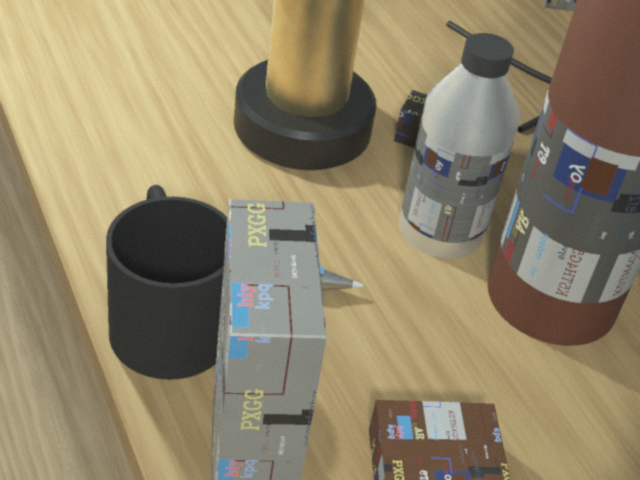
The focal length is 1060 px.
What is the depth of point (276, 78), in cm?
75.7
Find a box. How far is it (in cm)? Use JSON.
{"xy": [267, 341], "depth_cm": 43.1}
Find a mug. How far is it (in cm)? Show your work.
Pixel: (165, 312)
Edge pixels: (155, 377), (169, 196)
Apparent size = √((169 - 155)² + (377 - 196)²) = 182 px
Physical size ≈ 10.6 cm
Depth = focal length × physical size / apparent size = 1060 × 10.6 / 182 = 61.7 cm
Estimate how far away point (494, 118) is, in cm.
65.2
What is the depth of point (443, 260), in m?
0.72
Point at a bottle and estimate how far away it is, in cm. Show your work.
Pixel: (461, 152)
Edge pixels: (418, 134), (508, 156)
Apparent size = √((508 - 418)² + (156 - 134)²) = 93 px
Physical size ≈ 5.9 cm
Depth = focal length × physical size / apparent size = 1060 × 5.9 / 93 = 67.2 cm
